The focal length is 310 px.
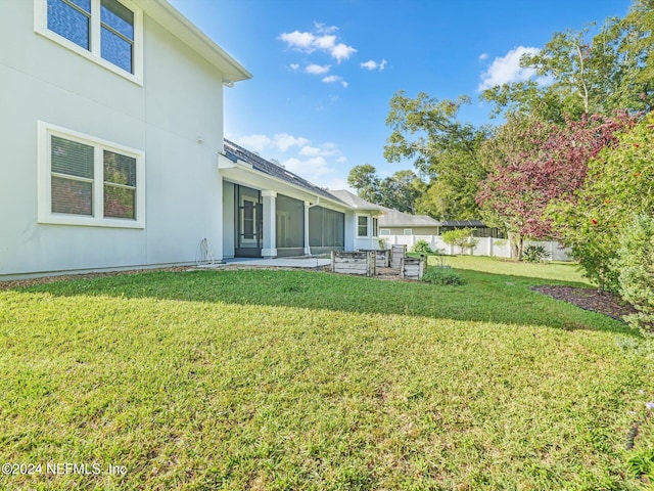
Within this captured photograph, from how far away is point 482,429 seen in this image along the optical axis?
6.77ft

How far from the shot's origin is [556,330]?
404 cm

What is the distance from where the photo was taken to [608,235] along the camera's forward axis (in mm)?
4844

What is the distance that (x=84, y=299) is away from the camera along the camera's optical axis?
4.24m

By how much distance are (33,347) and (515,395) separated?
418cm

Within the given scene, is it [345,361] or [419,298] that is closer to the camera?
[345,361]

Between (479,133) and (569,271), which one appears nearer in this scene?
(569,271)

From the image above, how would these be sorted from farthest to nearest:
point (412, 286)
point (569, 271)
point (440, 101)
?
point (440, 101)
point (569, 271)
point (412, 286)

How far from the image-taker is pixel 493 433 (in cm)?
202

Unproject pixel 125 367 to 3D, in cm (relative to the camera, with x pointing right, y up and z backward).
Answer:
(-168, -101, -261)

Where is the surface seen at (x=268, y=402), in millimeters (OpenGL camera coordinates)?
(-422, -1127, -2258)

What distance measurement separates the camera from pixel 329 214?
1884 centimetres

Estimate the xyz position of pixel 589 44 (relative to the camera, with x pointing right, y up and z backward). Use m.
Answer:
(16.47, 12.62, -19.75)

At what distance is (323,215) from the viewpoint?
1784 cm

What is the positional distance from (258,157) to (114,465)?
15.8m

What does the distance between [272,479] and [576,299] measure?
7.16 meters

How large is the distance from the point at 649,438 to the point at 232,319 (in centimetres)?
369

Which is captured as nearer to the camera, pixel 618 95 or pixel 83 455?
pixel 83 455

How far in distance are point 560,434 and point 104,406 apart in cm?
302

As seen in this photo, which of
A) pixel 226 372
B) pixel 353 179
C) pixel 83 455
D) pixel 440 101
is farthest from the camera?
pixel 353 179

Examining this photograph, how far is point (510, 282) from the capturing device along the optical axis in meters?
8.46

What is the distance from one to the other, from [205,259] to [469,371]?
8.10 m

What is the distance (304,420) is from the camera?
2.08 meters
